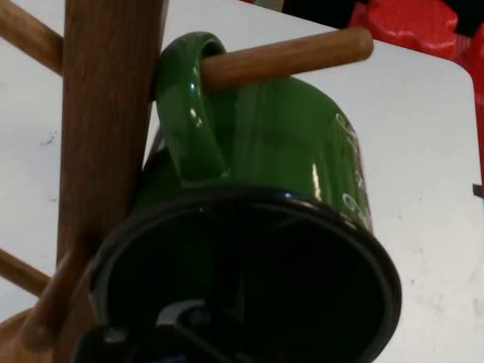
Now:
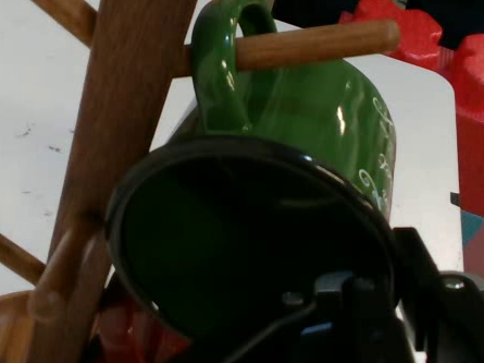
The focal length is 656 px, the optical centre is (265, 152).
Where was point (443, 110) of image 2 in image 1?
[462, 101]
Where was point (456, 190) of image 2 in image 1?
[478, 181]
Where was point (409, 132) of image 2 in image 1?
[429, 125]
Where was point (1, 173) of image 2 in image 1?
[26, 183]
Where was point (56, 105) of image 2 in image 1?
hidden
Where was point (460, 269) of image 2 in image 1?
out of view
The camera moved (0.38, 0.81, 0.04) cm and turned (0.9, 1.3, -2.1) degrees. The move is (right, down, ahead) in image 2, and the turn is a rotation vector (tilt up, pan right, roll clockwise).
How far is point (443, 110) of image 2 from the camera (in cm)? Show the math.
Same point in image 1: (462, 101)
Lens distortion: small
Corrected for the turn = (462, 101) rotated by (-0.9, -1.3, 2.1) degrees = (447, 119)
Disparity in y = 119 − 110 = 9 px, too small to triangulate
Depth ≈ 67.0 cm
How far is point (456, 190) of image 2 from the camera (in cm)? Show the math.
Same point in image 1: (478, 181)
Lens distortion: small
Corrected for the turn = (478, 181) rotated by (-0.9, -1.3, 2.1) degrees = (460, 199)
Disparity in y = 199 − 190 = 9 px, too small to triangulate
Depth ≈ 58.9 cm
